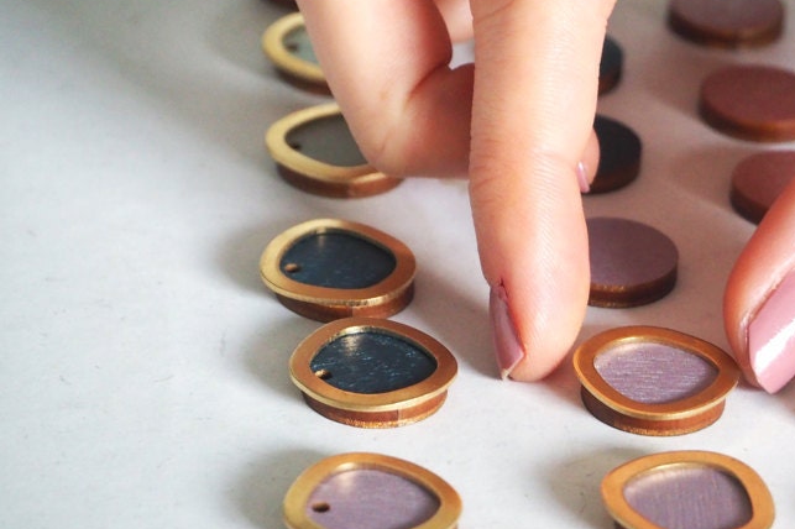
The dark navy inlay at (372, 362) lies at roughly 10.3 in from the camera.
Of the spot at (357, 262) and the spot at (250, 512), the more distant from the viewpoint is the spot at (357, 262).
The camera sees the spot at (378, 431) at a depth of 10.0 in.
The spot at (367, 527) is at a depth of 9.3 in.
